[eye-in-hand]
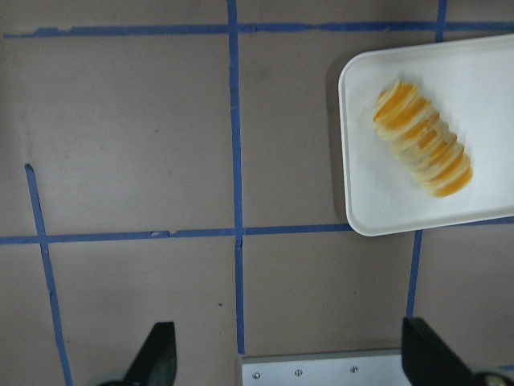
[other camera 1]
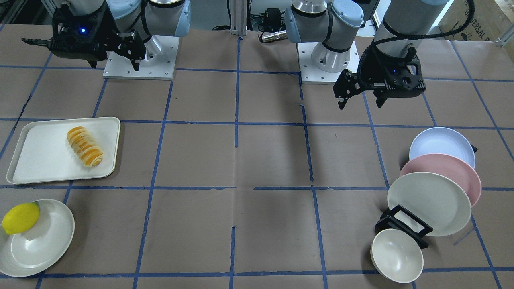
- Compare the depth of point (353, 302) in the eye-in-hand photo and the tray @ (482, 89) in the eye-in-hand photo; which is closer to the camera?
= tray @ (482, 89) in the eye-in-hand photo
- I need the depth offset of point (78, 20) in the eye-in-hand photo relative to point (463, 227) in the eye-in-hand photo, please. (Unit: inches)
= -3.7
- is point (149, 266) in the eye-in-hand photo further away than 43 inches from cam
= No.
